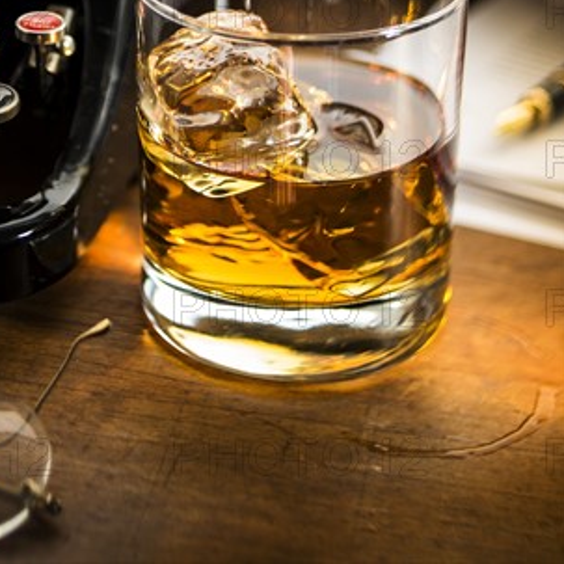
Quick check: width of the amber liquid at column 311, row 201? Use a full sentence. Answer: To grasp the amber liquid at column 311, row 201, the gripper must open about 7.8 cm.
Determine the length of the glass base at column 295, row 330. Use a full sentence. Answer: Taking its longest dimension, the glass base at column 295, row 330 measures about 7.1 cm.
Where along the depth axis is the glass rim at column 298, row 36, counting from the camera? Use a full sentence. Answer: The camera is separated from the glass rim at column 298, row 36 by 51.6 cm.
